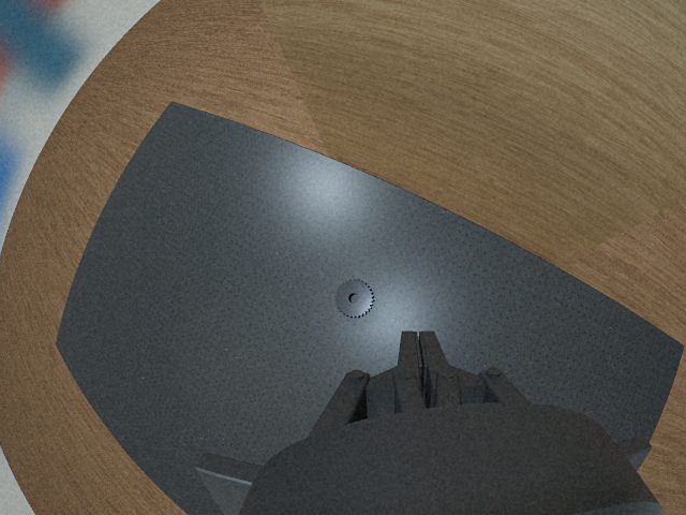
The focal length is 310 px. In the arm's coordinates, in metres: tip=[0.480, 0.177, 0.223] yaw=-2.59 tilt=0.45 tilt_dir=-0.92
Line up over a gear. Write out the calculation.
Gear: at (347, 294)
Where the gripper would land: (411, 335)
Gap right in the picture ≈ -0.077 m
Gap up in the picture ≈ 0.049 m
Picture right, in the arm's axes = (cos(yaw), sin(yaw)) = (cos(-2.59), sin(-2.59)) = (-0.852, -0.524)
Picture up, in the arm's axes = (-sin(yaw), cos(yaw)) = (0.524, -0.852)
Move = gap right × picture right + gap up × picture up = -0.077 × (-0.852, -0.524) + 0.049 × (0.524, -0.852) = (0.091, -0.001) m
Goal = tip + move = (0.480, 0.177) + (0.091, -0.001) = (0.571, 0.176) m
Distance to move = √(0.091² + (-0.001)²) = 0.091 m
Lined up before moving (within 0.02 m)? 0.091 ≥ 0.02, so no
